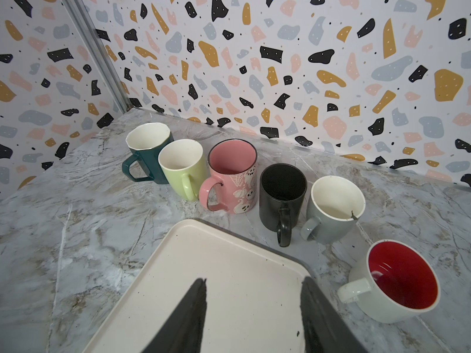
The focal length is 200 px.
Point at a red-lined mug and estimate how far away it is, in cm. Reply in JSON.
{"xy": [400, 281], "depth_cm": 30.3}
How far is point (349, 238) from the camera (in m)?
0.37
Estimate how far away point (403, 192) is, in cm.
43.8
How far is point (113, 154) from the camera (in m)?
0.53
